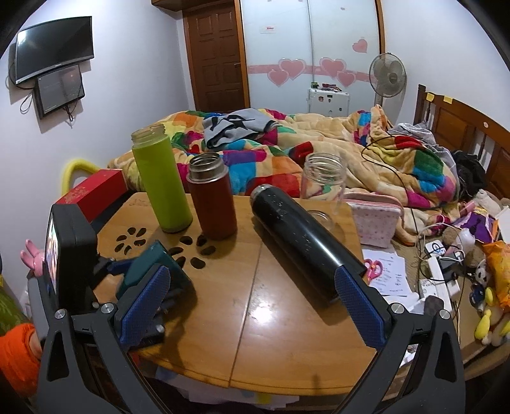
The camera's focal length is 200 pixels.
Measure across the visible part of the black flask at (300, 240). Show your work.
Physical size ≈ 5.7 cm
Edges: (286, 254), (319, 222)
Size in the image = sqrt((319 - 286)^2 + (254 - 222)^2) = 46 px
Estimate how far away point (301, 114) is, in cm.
109.5
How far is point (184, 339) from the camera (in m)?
0.182
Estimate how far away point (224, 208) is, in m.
0.274
